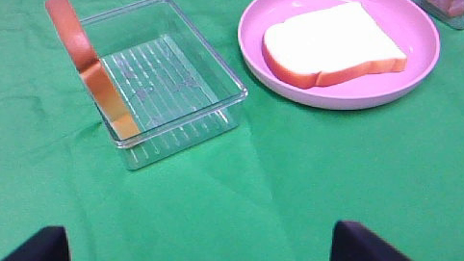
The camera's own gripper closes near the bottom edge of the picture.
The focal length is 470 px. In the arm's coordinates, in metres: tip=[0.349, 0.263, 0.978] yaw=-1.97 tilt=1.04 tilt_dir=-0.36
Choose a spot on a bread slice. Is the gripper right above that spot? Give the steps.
Bread slice: at (330, 46)
Going straight down, the gripper lands: below the picture
Gap right in the picture ≈ 0.133 m
Gap up in the picture ≈ 0.336 m
Picture right, in the arm's axes = (cos(yaw), sin(yaw)) = (cos(-1.97), sin(-1.97)) = (-0.389, -0.921)
Picture up, in the arm's axes = (-sin(yaw), cos(yaw)) = (0.921, -0.389)
Move = gap right × picture right + gap up × picture up = 0.133 × (-0.389, -0.921) + 0.336 × (0.921, -0.389) = (0.258, -0.253) m
New position = tip + move = (0.349, 0.263) + (0.258, -0.253) = (0.607, 0.010) m
Length of the move = √(0.258² + (-0.253)²) = 0.361 m
Lined up (within 0.02 m)? 0.361 ≥ 0.02, so no
